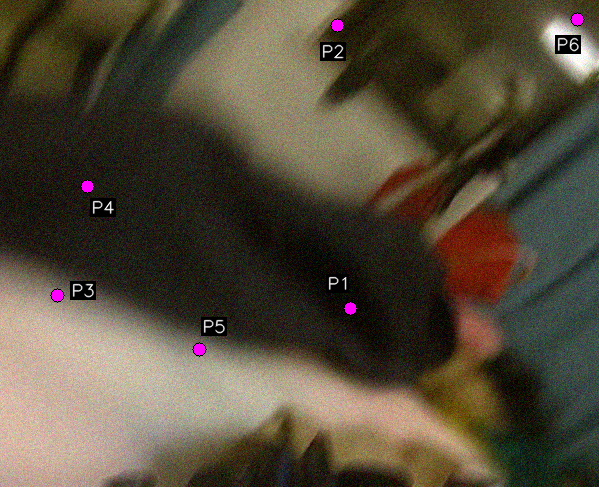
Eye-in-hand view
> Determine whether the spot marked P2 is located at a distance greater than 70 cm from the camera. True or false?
True
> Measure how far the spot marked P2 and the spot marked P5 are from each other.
157.3 cm
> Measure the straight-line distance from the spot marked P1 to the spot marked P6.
175.3 cm
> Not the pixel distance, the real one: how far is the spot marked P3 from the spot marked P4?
6.3 cm
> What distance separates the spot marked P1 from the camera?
36.1 cm
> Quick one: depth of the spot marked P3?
24.5 cm
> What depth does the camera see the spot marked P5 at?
30.0 cm
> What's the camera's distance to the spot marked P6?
145.5 cm
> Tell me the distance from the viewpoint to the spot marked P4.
24.9 cm
